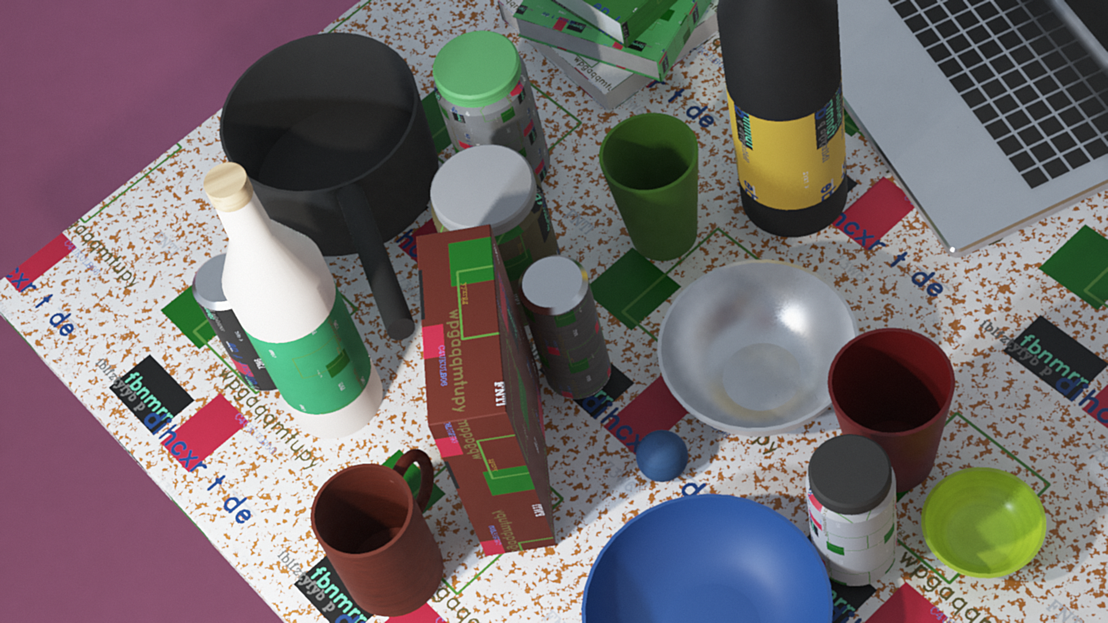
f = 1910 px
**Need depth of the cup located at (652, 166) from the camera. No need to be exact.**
1.6 m

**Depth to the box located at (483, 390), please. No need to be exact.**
1.3 m

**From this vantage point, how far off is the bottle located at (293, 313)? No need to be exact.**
1.4 m

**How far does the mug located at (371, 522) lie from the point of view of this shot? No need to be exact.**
1.5 m

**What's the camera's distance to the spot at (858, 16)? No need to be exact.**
1.7 m

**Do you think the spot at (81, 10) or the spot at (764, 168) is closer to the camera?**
the spot at (764, 168)

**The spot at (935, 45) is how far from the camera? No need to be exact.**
1.6 m

